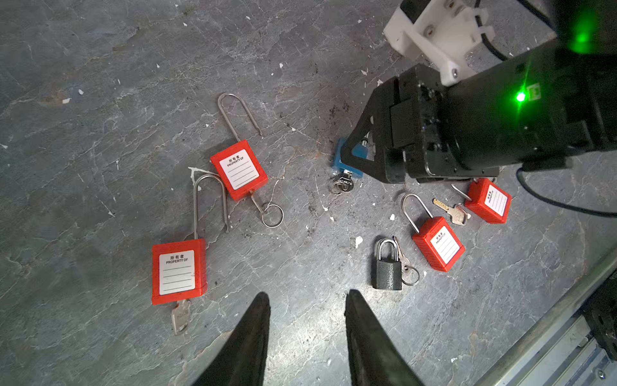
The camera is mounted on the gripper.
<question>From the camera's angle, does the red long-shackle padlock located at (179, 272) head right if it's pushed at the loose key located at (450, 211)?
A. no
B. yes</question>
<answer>B</answer>
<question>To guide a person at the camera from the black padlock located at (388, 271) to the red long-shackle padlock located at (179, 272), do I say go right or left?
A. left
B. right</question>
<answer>A</answer>
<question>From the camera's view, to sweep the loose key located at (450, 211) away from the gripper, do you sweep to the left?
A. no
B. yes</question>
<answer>A</answer>
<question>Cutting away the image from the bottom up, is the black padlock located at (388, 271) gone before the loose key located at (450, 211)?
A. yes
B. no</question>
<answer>A</answer>
